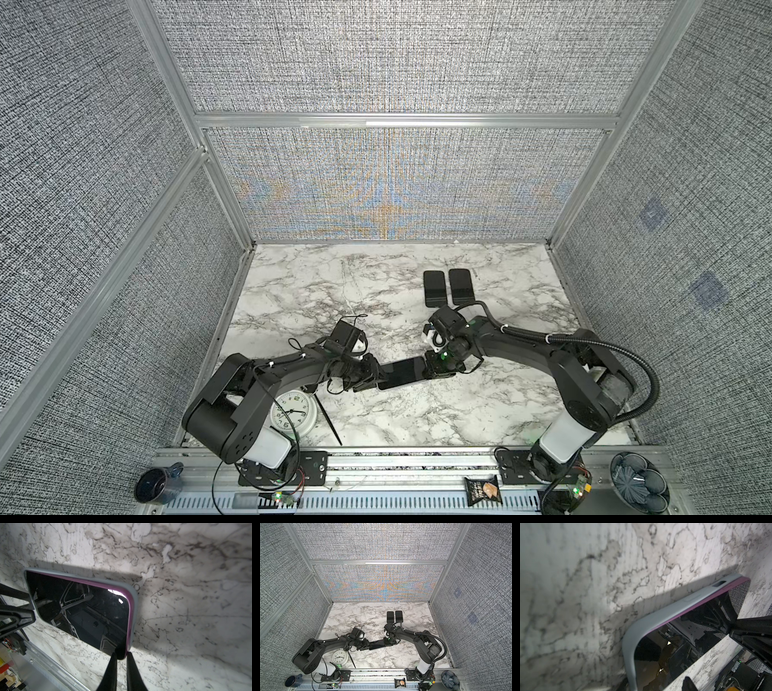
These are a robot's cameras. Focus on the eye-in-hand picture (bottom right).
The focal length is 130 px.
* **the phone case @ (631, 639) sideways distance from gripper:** 12 mm to the left
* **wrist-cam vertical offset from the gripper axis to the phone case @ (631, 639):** 43 mm up
